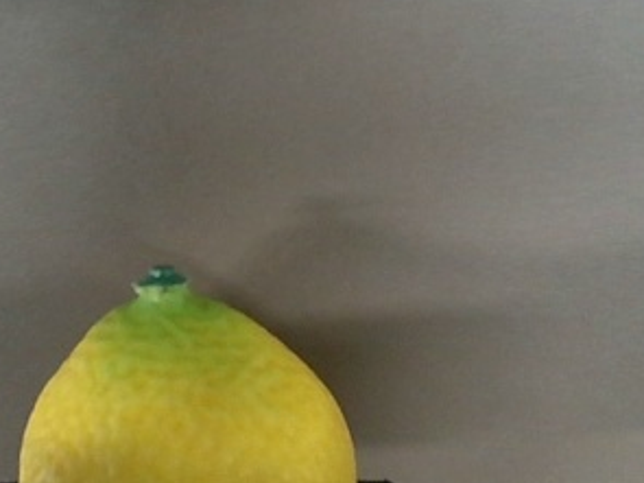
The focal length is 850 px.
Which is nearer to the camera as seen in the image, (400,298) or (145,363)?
(145,363)

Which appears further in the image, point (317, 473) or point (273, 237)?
point (273, 237)

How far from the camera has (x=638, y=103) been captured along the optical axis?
0.15m

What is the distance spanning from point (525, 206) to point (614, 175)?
0.02m

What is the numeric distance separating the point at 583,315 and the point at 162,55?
3.72 inches

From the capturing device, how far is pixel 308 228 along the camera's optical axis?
0.535 ft

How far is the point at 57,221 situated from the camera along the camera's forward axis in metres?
0.17

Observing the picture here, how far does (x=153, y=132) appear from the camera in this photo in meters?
0.16

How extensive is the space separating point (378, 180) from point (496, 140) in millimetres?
22

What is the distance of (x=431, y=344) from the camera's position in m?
0.17

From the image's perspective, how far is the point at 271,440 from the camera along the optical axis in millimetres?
127

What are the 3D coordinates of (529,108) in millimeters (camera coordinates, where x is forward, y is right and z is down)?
(151, 36, -24)

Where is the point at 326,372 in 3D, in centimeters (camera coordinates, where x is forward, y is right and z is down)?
(17.7, 0.1, 2.7)

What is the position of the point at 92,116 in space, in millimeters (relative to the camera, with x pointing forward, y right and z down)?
(155, -43, -23)

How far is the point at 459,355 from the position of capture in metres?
0.17

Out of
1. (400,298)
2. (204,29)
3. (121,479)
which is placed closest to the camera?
(121,479)

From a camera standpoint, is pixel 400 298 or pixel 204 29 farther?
pixel 400 298

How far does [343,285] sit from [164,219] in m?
0.04

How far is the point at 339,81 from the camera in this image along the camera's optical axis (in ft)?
0.49

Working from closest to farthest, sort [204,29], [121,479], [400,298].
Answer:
[121,479] < [204,29] < [400,298]

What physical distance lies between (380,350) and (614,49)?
72 mm

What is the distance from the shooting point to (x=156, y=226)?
164mm
